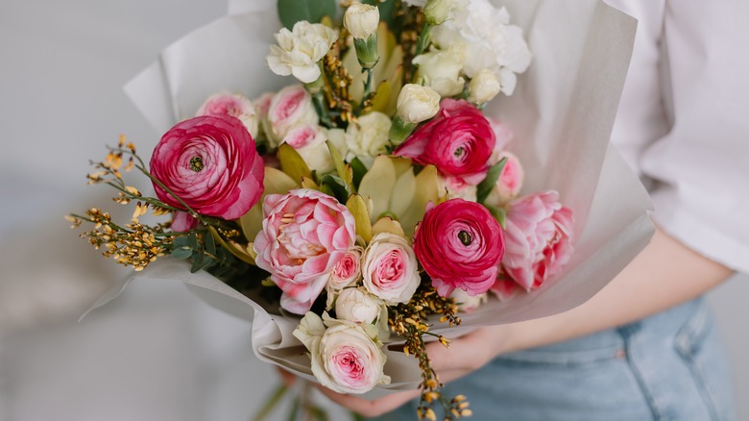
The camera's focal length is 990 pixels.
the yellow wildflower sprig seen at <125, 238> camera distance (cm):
57
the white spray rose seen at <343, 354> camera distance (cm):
55
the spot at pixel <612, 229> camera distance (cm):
61
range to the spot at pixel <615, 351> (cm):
77
